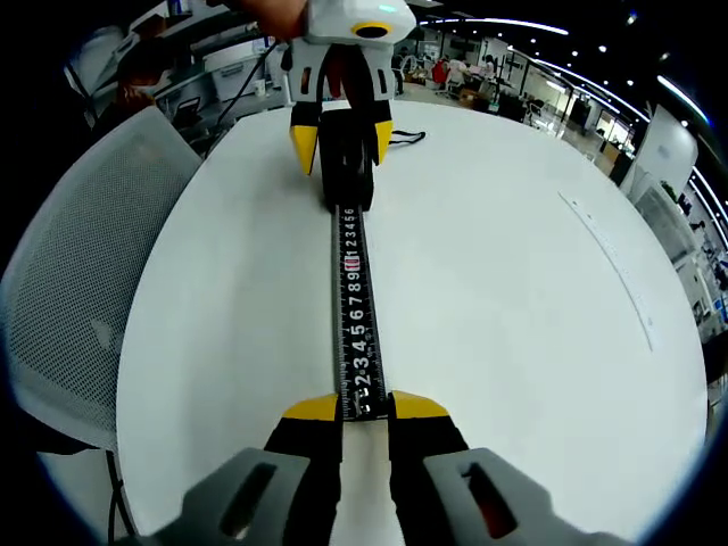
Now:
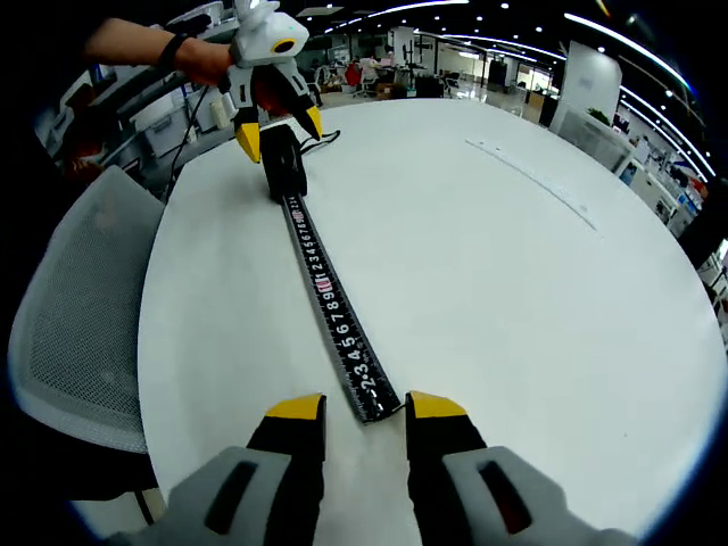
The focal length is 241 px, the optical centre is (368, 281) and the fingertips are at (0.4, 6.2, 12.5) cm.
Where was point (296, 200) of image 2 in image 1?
[353, 214]
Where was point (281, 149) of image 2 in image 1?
[345, 148]
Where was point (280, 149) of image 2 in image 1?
[344, 148]
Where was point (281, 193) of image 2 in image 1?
[335, 202]
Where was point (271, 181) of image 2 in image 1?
[325, 181]
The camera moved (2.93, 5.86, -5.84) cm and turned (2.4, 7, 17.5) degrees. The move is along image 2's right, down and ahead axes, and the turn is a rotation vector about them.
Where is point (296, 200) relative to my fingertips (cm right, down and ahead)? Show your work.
In image 1: (353, 214)
Lens distortion: too large to triangulate
Depth by eye ≈ 25.2 cm
Right of the camera ≈ -8.1 cm
Down from the camera ≈ -9.2 cm
Offset = (right, down, depth) − fingertips = (-8.1, -9.2, 25.2) − (0.4, 6.2, 12.5) = (-8.5, -15.4, 12.7) cm
If I closed now, would that point be between the fingertips? no
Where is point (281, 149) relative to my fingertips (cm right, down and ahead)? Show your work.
In image 1: (345, 148)
Lens distortion: too large to triangulate
Depth by eye ≈ 23.5 cm
Right of the camera ≈ -10.0 cm
Down from the camera ≈ -15.3 cm
Offset = (right, down, depth) − fingertips = (-10.0, -15.3, 23.5) − (0.4, 6.2, 12.5) = (-10.4, -21.5, 11.0) cm
If I closed now, would that point be between the fingertips? no
